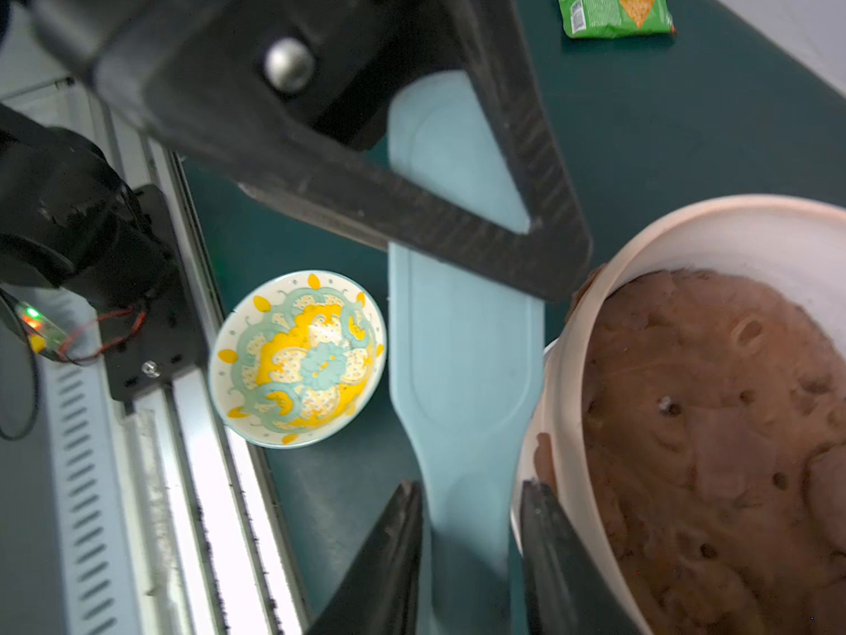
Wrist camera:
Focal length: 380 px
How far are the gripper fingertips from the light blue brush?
roughly 4.6 centimeters

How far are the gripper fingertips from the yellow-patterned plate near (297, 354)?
roughly 26.9 centimeters

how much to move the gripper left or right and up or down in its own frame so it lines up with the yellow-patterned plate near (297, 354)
left by 14.2 centimeters, down by 10.1 centimeters

